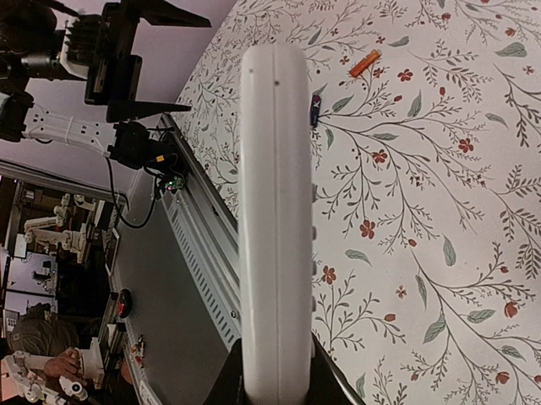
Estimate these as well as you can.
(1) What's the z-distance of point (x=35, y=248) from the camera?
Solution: 319.3 cm
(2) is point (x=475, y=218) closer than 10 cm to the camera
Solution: nope
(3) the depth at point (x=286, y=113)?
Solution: 5.9 cm
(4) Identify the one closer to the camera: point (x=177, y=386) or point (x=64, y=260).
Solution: point (x=177, y=386)
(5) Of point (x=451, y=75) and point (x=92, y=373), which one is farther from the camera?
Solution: point (x=92, y=373)
